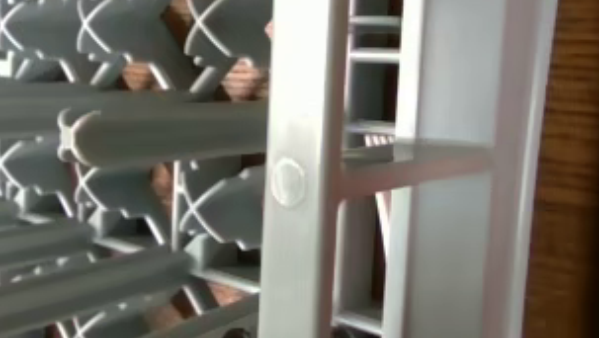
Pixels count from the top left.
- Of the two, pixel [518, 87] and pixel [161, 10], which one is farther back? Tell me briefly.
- Comparing pixel [161, 10] and pixel [518, 87], the more distant object is pixel [161, 10].
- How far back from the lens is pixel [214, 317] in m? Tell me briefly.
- The distance between the lens and pixel [214, 317] is 0.169 m.
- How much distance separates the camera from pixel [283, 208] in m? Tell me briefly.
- The camera is separated from pixel [283, 208] by 0.085 m.
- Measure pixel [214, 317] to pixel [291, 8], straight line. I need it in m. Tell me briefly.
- Pixel [214, 317] and pixel [291, 8] are 0.108 m apart.
